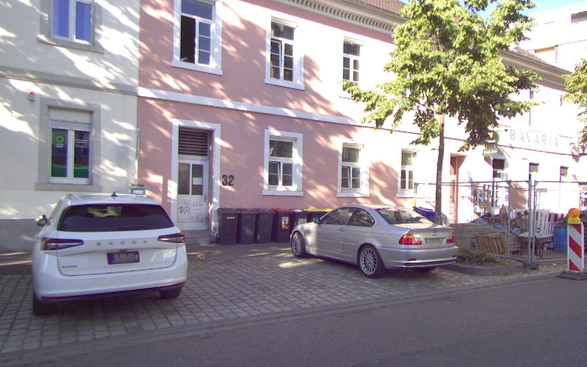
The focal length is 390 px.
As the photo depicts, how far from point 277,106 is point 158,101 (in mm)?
3788

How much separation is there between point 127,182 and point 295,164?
214 inches

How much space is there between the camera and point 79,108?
10.7 m

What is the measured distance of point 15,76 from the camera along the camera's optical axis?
32.7ft

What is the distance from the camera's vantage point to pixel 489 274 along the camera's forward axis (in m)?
7.76

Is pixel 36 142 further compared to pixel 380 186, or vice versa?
pixel 380 186

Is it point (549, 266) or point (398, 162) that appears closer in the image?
point (549, 266)

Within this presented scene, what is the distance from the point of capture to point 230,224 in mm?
11821

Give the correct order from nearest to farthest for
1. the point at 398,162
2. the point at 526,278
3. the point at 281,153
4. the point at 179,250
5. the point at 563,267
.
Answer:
the point at 179,250 < the point at 526,278 < the point at 563,267 < the point at 281,153 < the point at 398,162

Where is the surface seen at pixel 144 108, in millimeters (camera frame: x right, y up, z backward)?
(-4211, 2043, -11349)

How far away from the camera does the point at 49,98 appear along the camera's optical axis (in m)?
10.3

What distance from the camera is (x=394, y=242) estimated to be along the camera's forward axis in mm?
7105

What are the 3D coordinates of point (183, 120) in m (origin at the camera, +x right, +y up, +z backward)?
(-3.27, 1.80, -11.87)

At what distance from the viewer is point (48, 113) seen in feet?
34.1

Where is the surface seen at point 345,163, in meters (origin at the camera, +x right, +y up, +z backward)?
(2.01, 0.73, -14.99)

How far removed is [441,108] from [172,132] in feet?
24.8

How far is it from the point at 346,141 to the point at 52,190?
9.57 metres

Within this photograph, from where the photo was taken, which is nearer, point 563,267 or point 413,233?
point 413,233

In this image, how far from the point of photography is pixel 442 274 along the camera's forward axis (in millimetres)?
7775

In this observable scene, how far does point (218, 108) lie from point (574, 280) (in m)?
10.1

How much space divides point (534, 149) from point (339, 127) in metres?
12.8

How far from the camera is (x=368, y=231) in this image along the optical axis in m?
7.58

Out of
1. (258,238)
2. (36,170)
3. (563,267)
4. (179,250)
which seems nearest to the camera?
(179,250)
